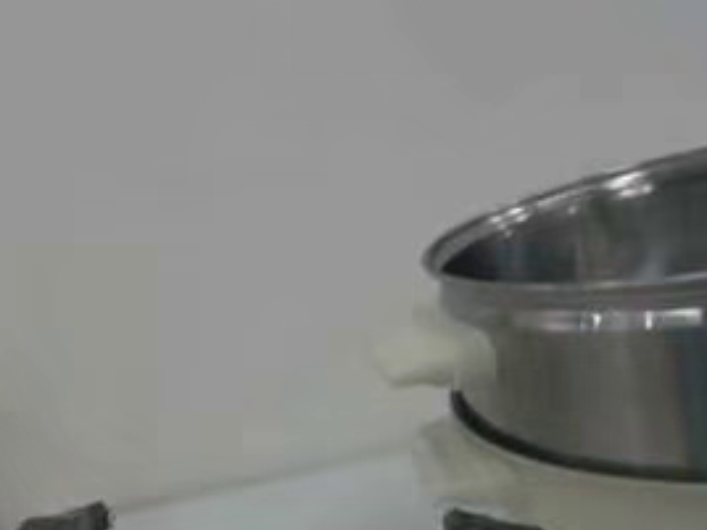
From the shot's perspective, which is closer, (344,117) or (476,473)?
(476,473)

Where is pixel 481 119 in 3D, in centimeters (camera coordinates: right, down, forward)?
(10.3, -11.9, 74.5)

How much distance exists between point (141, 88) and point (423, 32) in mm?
240

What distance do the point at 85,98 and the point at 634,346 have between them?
22.05 inches

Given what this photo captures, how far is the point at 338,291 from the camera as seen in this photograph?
2.492ft

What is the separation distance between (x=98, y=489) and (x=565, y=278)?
478mm

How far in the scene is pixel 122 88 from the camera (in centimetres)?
73.1

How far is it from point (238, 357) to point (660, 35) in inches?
17.12

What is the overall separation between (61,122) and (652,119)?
492 mm

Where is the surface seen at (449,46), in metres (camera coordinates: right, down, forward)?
(0.076, -0.179, 0.737)

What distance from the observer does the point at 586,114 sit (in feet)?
2.44

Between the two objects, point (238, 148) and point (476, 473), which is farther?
point (238, 148)

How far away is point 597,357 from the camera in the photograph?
0.32 m

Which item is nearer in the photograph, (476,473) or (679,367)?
(679,367)

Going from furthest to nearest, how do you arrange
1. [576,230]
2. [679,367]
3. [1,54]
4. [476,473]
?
[1,54] > [576,230] > [476,473] > [679,367]

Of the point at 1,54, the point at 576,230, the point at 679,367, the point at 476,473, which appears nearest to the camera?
the point at 679,367

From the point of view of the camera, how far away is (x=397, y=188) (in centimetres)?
75.1

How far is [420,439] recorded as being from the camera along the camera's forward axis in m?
0.45

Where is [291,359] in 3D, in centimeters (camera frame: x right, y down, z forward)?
(-5.7, 8.4, 76.5)

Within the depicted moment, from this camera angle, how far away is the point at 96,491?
0.77m

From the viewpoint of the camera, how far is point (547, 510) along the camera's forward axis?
0.37 metres

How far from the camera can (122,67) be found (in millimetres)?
729

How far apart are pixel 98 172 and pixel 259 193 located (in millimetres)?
141
